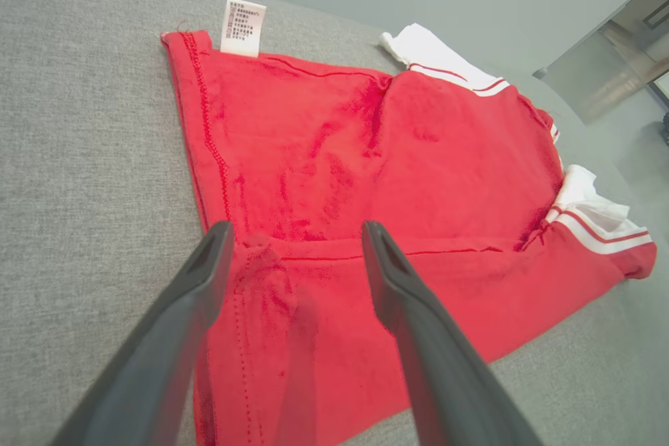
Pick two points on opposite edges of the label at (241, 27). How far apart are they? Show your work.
Real size ~ 2.4 cm
Edge pixels: (223, 24), (260, 30)
Size in pixels = sqrt((260 - 223)**2 + (30 - 24)**2) = 37 px
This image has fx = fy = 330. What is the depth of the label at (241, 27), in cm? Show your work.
Depth = focal length * real size / size in pixels = 330 * 2.4 / 37 = 21.4 cm
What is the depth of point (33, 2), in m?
0.184
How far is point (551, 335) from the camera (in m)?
0.220
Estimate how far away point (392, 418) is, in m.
0.153
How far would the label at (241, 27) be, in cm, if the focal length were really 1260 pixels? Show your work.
Depth = focal length * real size / size in pixels = 1260 * 2.4 / 37 = 81.7 cm
